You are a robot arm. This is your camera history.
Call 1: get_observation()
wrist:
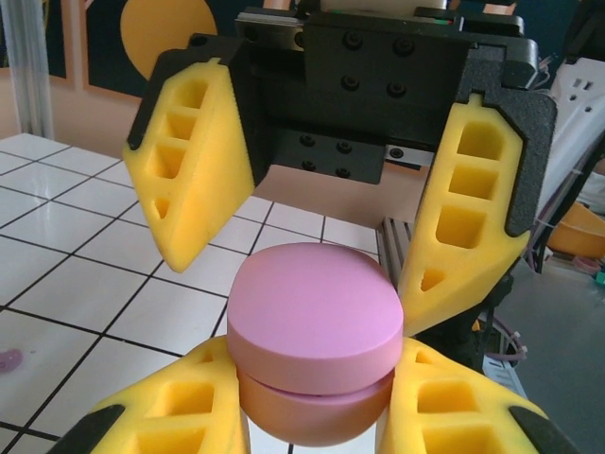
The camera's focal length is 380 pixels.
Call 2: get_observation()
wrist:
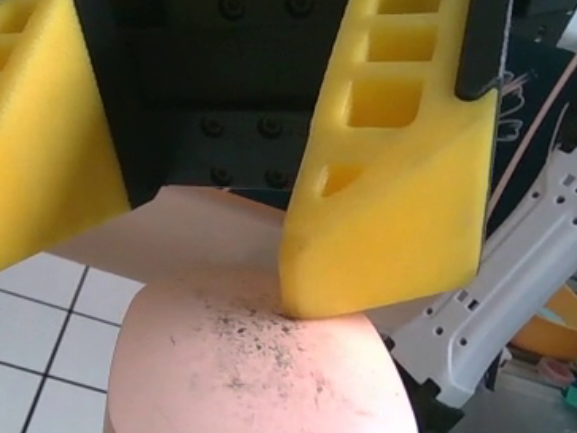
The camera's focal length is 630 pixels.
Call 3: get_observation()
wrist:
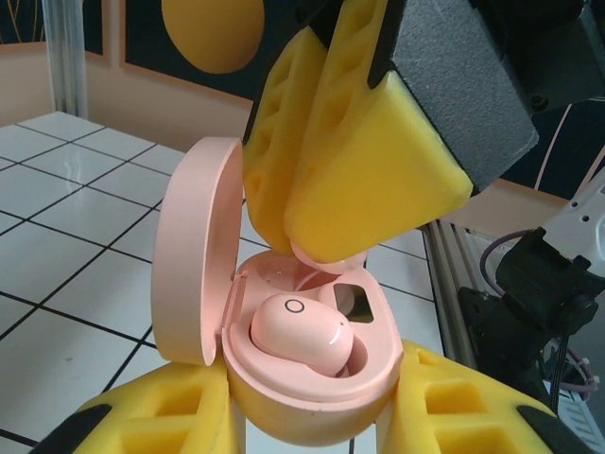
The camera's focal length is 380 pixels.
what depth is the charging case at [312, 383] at About 0.068 m.
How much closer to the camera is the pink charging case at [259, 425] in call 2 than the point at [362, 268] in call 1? 0.023 m.
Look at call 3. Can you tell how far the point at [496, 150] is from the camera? About 0.086 m.
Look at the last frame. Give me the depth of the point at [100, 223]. About 0.453 m.
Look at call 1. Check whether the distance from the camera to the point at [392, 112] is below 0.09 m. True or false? False.
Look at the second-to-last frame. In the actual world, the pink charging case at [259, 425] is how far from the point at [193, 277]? About 0.033 m.
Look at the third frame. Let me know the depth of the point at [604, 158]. About 0.616 m.
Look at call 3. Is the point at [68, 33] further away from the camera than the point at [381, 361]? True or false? True.
